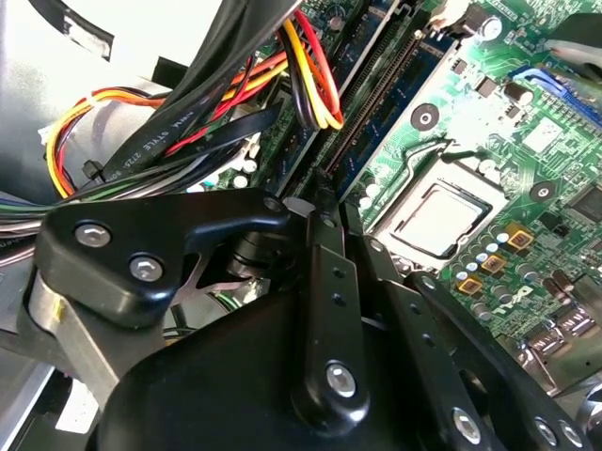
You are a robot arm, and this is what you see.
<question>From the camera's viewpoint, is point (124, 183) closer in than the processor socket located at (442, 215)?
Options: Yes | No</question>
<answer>Yes</answer>
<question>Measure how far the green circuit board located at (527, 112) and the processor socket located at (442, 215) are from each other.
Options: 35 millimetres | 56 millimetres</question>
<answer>56 millimetres</answer>
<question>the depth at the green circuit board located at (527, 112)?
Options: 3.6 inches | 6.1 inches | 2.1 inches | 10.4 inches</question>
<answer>6.1 inches</answer>
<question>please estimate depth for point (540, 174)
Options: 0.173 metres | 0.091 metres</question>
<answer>0.173 metres</answer>
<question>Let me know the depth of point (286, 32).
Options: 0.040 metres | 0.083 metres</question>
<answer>0.083 metres</answer>
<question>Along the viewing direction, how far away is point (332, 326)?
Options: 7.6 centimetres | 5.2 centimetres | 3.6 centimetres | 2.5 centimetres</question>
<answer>7.6 centimetres</answer>
